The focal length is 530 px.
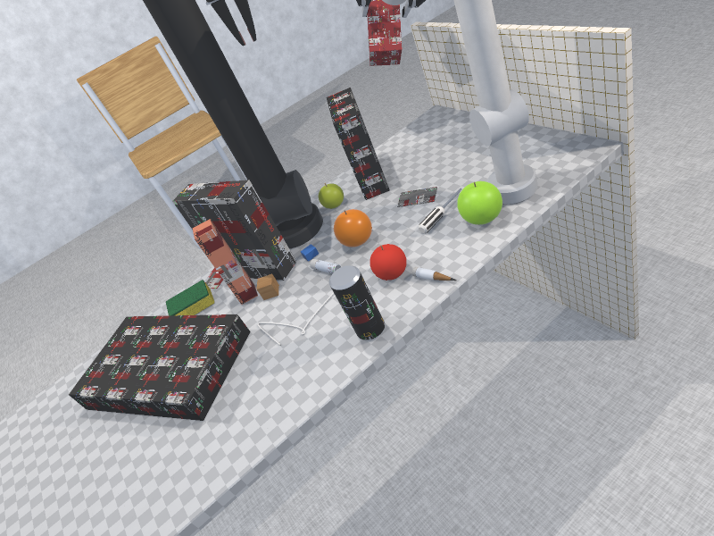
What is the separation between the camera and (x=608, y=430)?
1.268 m

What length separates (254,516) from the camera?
1.434 meters

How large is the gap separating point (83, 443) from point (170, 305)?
0.310m

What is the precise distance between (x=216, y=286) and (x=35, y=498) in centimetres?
50.9

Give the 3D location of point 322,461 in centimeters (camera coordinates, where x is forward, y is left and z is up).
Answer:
(148.5, 9.7, -54.6)

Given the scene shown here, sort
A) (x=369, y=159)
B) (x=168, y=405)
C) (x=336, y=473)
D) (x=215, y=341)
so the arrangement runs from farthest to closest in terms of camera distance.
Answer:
1. (x=336, y=473)
2. (x=369, y=159)
3. (x=215, y=341)
4. (x=168, y=405)

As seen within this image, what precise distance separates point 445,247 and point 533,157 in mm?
304

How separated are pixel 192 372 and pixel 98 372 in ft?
0.769

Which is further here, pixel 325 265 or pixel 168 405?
pixel 325 265

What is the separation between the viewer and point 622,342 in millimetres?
1424

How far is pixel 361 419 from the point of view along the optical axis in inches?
60.66

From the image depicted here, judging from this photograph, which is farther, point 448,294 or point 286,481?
point 286,481

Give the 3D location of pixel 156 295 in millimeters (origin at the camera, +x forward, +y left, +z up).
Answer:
(2442, 931, -127)

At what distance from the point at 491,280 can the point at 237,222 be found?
1.013 meters

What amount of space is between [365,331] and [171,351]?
1.237 feet

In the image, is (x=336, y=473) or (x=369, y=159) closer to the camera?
(x=369, y=159)

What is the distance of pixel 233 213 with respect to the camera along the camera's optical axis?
1008mm

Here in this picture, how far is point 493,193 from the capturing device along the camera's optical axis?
0.966 metres

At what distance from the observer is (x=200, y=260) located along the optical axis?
8.305ft

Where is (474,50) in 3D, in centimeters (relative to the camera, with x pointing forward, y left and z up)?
(85.9, -19.2, 35.6)

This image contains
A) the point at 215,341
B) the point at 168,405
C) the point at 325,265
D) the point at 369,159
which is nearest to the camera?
the point at 168,405

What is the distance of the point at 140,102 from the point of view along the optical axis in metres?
2.555

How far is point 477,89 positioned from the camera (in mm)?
913
